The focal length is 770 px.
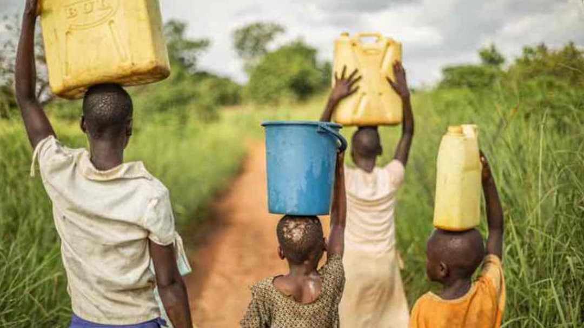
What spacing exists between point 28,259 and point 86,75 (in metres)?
1.84

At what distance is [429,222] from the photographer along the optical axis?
5375 millimetres

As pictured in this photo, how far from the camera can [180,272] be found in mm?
2385

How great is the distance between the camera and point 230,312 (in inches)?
218

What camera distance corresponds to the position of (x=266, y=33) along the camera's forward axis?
45.4 metres

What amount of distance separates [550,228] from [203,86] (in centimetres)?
1547

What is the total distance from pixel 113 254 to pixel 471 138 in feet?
4.24

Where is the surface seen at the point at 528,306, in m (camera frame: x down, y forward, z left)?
(0.65, 3.53, -1.09)

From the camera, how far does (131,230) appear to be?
7.42ft

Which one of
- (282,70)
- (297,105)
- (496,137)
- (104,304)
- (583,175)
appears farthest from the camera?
(282,70)

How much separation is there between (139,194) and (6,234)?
2233 mm

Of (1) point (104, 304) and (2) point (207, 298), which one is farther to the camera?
(2) point (207, 298)

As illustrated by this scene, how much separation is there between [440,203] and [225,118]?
17.8 metres

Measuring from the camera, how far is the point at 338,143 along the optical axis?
2701mm

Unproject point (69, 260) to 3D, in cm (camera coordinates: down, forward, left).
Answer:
(30, 234, 68)

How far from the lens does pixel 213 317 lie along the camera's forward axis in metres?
5.43

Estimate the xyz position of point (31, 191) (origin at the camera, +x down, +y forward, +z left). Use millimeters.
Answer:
(160, 4523, 1539)

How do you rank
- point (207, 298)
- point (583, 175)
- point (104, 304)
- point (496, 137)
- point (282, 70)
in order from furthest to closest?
point (282, 70) → point (207, 298) → point (496, 137) → point (583, 175) → point (104, 304)

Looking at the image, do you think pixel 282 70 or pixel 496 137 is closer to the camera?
pixel 496 137

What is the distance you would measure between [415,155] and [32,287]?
12.9 ft

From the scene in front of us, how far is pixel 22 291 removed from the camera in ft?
12.0

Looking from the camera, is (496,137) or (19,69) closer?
(19,69)

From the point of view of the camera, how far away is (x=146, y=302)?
2.35 meters
